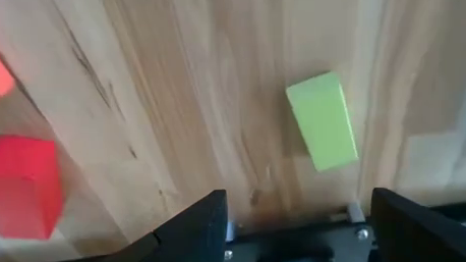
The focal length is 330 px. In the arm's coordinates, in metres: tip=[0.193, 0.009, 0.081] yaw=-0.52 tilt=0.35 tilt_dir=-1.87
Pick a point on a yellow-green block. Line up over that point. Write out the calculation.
Yellow-green block: pixel (316, 97)
Spot straight below the gripper: (277, 64)
Offset right in the picture ≈ 0.023 m
Offset up in the picture ≈ -0.018 m
Picture right, in the arm's axes = (cos(yaw), sin(yaw)) = (cos(-0.52), sin(-0.52)) = (0.868, -0.497)
Picture up, in the arm's axes = (-sin(yaw), cos(yaw)) = (0.497, 0.868)
Move = offset right × picture right + offset up × picture up = 0.023 × (0.868, -0.497) + (-0.018) × (0.497, 0.868) = (0.011, -0.027) m
Goal = tip + move = (0.193, 0.009) + (0.011, -0.027) = (0.204, -0.018) m
Distance to move = √(0.011² + (-0.027)²) = 0.029 m
Lined up to begin with (within 0.02 m)? 0.029 ≥ 0.02, so no
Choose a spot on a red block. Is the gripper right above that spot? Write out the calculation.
Red block: pixel (15, 171)
Spot straight below the gripper: (277, 64)
Offset right in the picture ≈ -0.145 m
Offset up in the picture ≈ -0.041 m
Picture right, in the arm's axes = (cos(yaw), sin(yaw)) = (cos(-0.52), sin(-0.52)) = (0.868, -0.497)
Picture up, in the arm's axes = (-sin(yaw), cos(yaw)) = (0.497, 0.868)
Move = offset right × picture right + offset up × picture up = -0.145 × (0.868, -0.497) + (-0.041) × (0.497, 0.868) = (-0.146, 0.036) m
Goal = tip + move = (0.193, 0.009) + (-0.146, 0.036) = (0.047, 0.045) m
Distance to move = √((-0.146)² + 0.036²) = 0.150 m
Lined up (within 0.02 m)? 0.150 ≥ 0.02, so no
